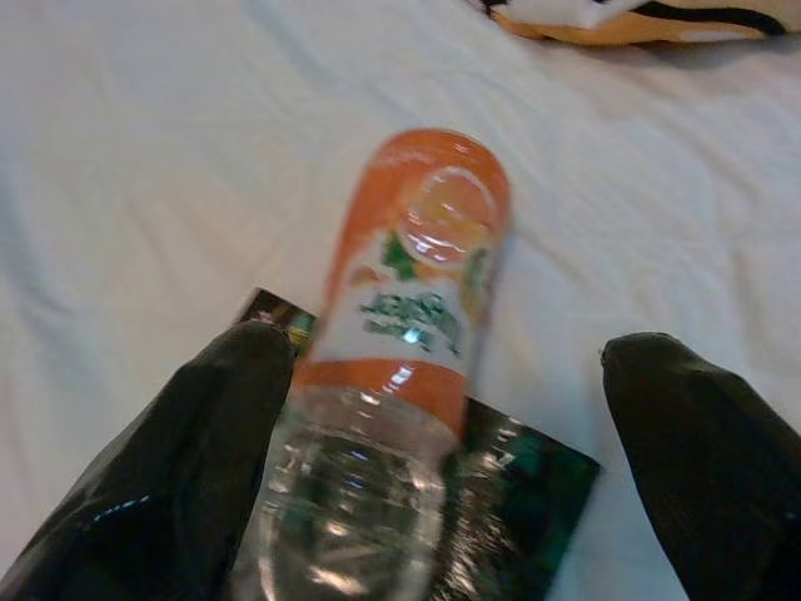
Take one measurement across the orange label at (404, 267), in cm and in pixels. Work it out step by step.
Actual size ~ 5.3 cm
Opposite edges: (339, 248), (488, 293)
Size in the image = sqrt((488 - 339)**2 + (293 - 248)**2) = 156 px
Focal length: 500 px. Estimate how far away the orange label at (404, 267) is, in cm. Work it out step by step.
Distance = focal length * actual size / size in the image = 500 * 5.3 / 156 = 17.0 cm
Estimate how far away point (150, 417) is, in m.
0.066
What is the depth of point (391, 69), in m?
0.269
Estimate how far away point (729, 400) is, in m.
0.071
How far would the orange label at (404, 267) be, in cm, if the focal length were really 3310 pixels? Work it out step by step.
Distance = focal length * actual size / size in the image = 3310 * 5.3 / 156 = 112.5 cm
